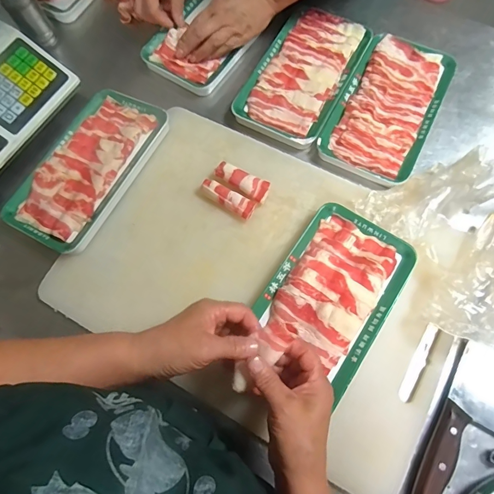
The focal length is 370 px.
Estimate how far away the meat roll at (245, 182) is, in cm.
49.4
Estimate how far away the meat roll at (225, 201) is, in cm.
48.5
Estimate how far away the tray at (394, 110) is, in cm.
54.3
